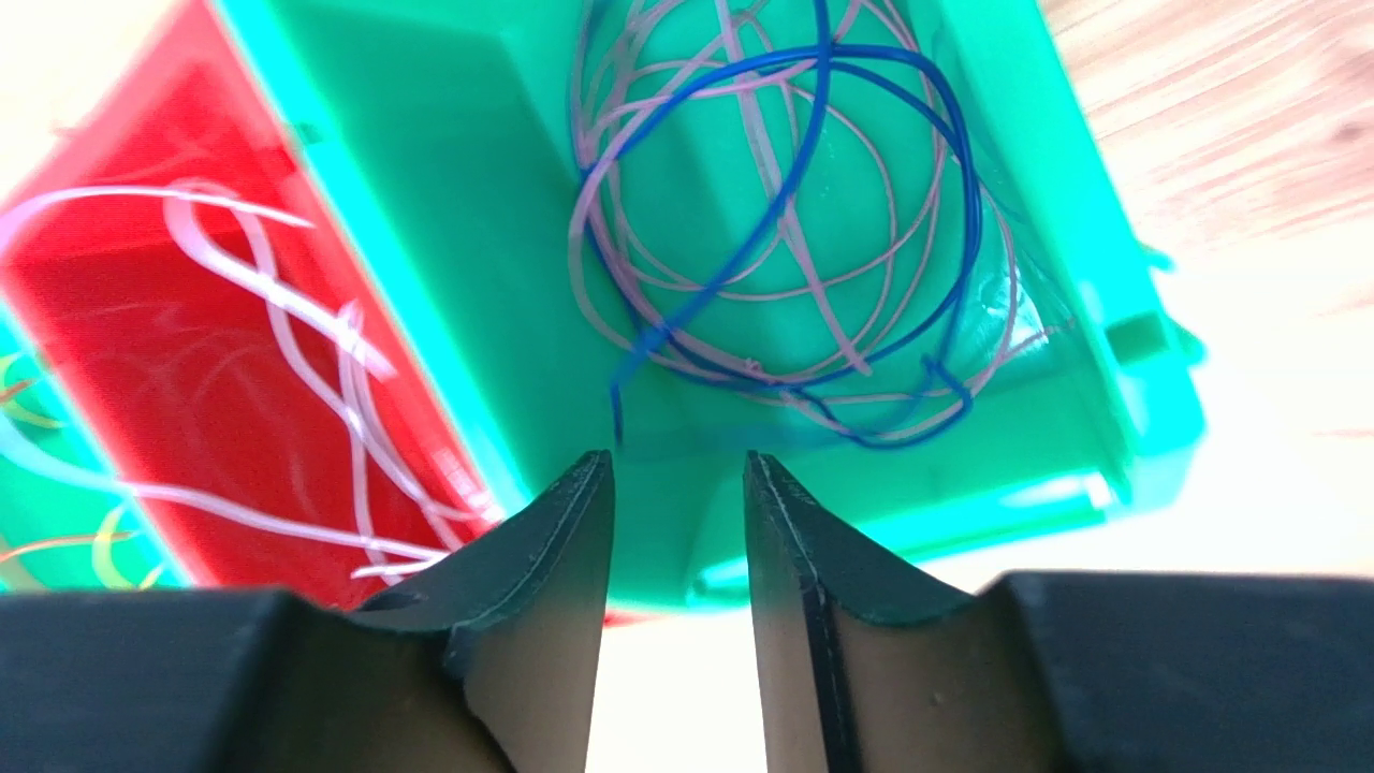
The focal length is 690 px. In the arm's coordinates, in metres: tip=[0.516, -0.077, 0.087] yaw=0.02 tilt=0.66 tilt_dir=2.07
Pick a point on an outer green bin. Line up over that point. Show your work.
Outer green bin: at (417, 84)
Where the gripper would land: (743, 388)
Offset right in the picture ≈ -0.061 m
Offset up in the picture ≈ 0.079 m
Picture right, in the arm's axes = (cos(yaw), sin(yaw)) = (cos(0.02), sin(0.02)) = (1.000, 0.020)
Picture up, in the arm's axes = (-sin(yaw), cos(yaw)) = (-0.020, 1.000)
Move = offset right × picture right + offset up × picture up = -0.061 × (1.000, 0.020) + 0.079 × (-0.020, 1.000) = (-0.063, 0.078) m
Target = tip + move = (0.516, -0.077) + (-0.063, 0.078) = (0.453, 0.001) m
Length of the move = √((-0.063)² + 0.078²) = 0.100 m
Lined up to begin with (within 0.02 m)? 0.100 ≥ 0.02, so no
